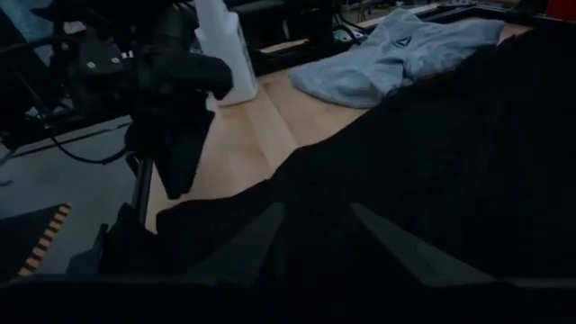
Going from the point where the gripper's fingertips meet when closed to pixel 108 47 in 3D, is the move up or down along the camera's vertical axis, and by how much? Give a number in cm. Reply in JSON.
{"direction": "up", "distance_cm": 12.1}

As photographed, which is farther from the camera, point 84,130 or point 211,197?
point 84,130

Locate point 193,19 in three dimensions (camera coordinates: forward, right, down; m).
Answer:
(0.342, -0.112, -0.170)

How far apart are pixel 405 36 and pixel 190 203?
46.4 centimetres

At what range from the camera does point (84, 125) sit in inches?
21.59

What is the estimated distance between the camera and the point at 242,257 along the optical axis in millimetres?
65

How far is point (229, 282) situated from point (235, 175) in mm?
312

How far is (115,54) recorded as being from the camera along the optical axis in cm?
25.5

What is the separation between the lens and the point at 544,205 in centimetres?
23.5

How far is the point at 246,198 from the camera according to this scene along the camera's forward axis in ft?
1.015

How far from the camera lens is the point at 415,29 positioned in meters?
0.526

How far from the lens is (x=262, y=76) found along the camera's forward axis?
585mm

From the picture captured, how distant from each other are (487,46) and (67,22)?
56.0 centimetres

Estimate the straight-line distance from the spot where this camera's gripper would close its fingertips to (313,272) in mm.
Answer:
137

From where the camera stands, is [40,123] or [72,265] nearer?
[72,265]

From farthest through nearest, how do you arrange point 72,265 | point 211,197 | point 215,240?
point 211,197 > point 215,240 > point 72,265

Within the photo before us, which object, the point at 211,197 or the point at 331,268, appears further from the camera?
the point at 211,197

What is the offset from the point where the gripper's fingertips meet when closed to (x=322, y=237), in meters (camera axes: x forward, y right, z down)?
(0.143, 0.019, 0.045)

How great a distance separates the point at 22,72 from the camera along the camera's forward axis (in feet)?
1.577

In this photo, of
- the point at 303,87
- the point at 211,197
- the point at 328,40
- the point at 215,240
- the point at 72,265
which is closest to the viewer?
the point at 72,265

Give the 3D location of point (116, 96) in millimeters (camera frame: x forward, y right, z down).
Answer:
(265, -157, -61)

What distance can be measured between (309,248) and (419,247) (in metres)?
0.182

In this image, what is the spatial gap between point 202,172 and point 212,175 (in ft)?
0.062

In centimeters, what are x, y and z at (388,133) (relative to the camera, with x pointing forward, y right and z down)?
(34.7, 11.9, -3.6)

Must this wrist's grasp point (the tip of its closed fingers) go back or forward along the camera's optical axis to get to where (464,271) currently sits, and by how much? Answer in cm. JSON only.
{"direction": "back", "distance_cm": 4.9}

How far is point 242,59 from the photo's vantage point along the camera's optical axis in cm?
46.7

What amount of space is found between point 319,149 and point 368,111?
102mm
